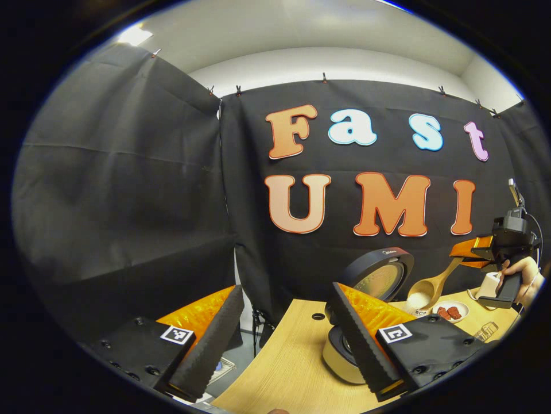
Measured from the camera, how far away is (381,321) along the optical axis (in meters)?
0.074

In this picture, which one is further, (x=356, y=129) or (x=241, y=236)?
(x=241, y=236)

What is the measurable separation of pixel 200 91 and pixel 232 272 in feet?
3.842

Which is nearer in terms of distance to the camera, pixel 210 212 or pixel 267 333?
pixel 210 212

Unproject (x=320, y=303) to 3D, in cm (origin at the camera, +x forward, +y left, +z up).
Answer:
(76.5, -21.5, -53.5)

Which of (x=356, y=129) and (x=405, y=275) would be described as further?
(x=356, y=129)

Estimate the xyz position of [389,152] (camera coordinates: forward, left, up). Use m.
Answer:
(0.679, -0.511, 0.281)

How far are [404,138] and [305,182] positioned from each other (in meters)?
0.555

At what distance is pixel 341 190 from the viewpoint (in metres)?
0.751

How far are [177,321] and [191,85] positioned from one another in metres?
1.097

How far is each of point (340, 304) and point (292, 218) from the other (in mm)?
727

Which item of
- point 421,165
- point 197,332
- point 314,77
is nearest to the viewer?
point 197,332

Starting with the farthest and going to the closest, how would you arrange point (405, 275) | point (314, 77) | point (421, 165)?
point (314, 77)
point (421, 165)
point (405, 275)

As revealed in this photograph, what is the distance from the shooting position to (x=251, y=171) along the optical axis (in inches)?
37.00

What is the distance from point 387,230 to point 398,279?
1.280 ft

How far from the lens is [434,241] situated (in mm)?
607

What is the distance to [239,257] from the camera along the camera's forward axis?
3.134ft

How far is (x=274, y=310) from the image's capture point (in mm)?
988

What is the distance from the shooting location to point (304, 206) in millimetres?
817

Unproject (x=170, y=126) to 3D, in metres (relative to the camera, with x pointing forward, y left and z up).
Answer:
(0.620, 0.451, 0.389)

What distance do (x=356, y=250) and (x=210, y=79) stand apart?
61.61 inches

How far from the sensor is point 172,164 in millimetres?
639

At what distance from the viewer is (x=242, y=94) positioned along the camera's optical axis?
36.24 inches
